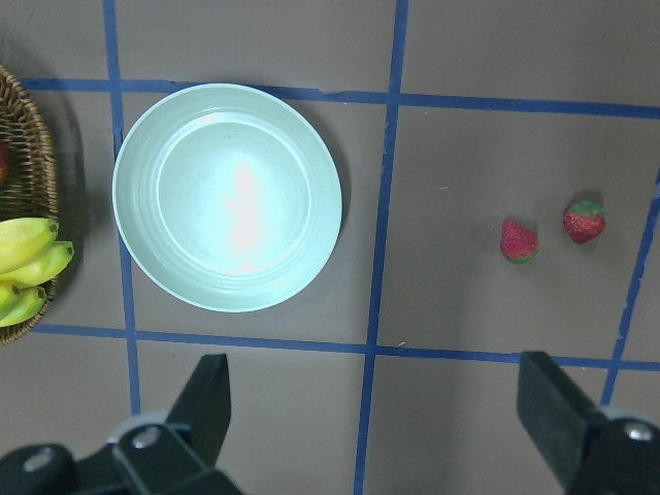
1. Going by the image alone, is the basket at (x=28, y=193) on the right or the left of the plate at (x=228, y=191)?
Left
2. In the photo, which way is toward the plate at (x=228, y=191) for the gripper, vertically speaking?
Up
